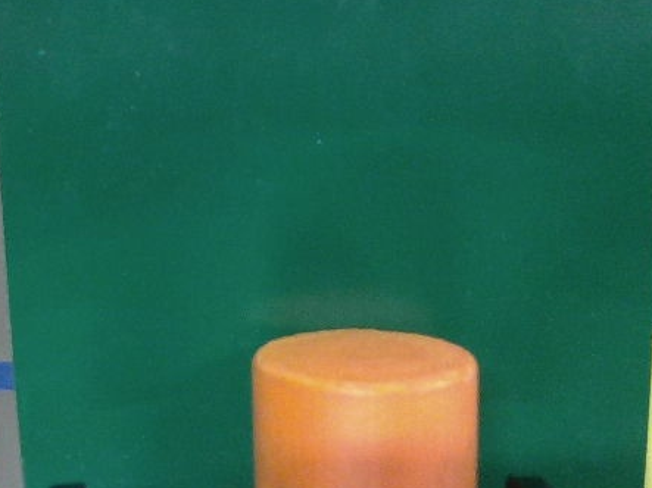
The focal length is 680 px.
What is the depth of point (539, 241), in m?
0.156
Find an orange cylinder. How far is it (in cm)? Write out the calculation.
Location: (364, 412)
Edges: (255, 465), (476, 465)
Size in pixels = 476 - 255 = 221 px
Physical size ≈ 4.5 cm
Distance from the camera = focal length × physical size / size in pixels = 680 × 4.5 / 221 = 13.8 cm
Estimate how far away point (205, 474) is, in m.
0.166
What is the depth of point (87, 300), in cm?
15.9
